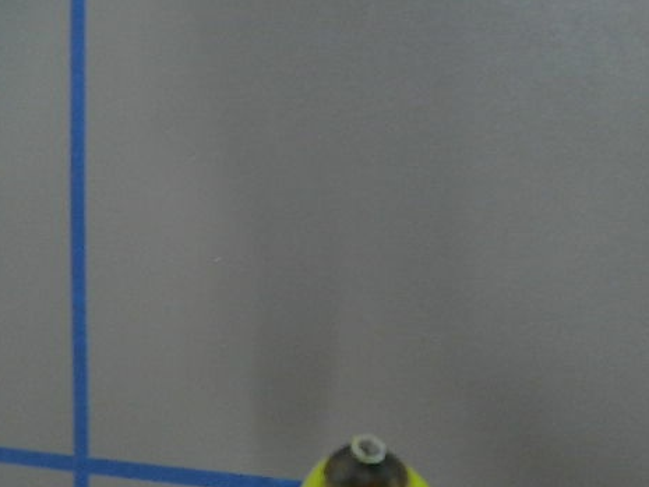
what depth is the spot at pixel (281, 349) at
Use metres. Maybe 0.355 m.
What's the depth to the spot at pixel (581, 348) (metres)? Around 0.323 m.
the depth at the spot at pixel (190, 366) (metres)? 0.365 m or so.
